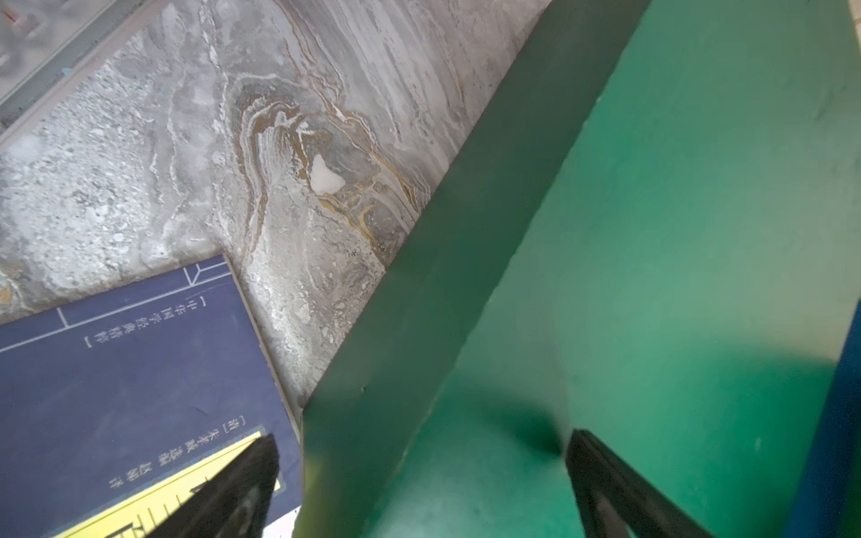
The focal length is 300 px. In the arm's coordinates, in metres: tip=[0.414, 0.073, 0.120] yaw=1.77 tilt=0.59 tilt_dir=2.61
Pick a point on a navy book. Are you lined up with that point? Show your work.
Navy book: at (117, 396)
Where the gripper would land: (423, 445)
Offset right in the image ≈ -0.112 m
Offset up in the image ≈ -0.002 m
Image right, in the arm's axes = (cos(yaw), sin(yaw)) = (cos(1.77), sin(1.77)) = (-0.198, 0.980)
Image up, in the arm's axes = (-sin(yaw), cos(yaw)) = (-0.980, -0.198)
Move = offset right · image right + offset up · image up = -0.112 · (-0.198, 0.980) + (-0.002) · (-0.980, -0.198) = (0.024, -0.109) m
Goal = tip + move = (0.414, 0.073) + (0.024, -0.109) = (0.438, -0.036) m
Length of the move = √(0.024² + (-0.109)²) = 0.112 m
Lined up (within 0.02 m)? 0.112 ≥ 0.02, so no
